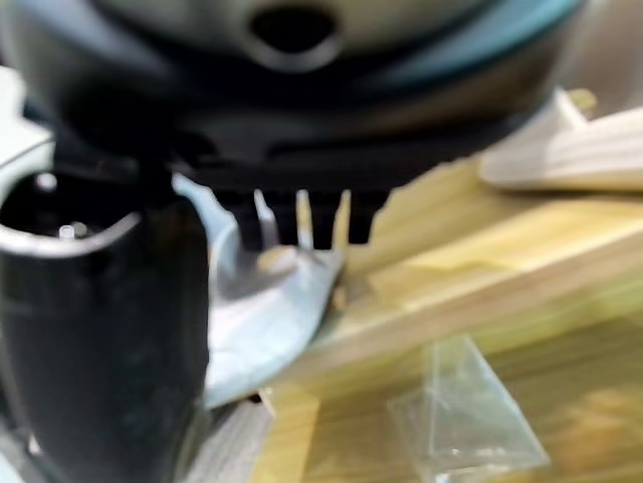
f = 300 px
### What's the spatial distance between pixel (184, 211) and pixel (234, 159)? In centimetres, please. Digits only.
2.2

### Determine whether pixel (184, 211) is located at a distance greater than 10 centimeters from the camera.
no

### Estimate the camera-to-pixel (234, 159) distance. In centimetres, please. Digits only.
6.0

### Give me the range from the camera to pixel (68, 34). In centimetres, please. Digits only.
4.1

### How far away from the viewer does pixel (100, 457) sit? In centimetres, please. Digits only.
7.9

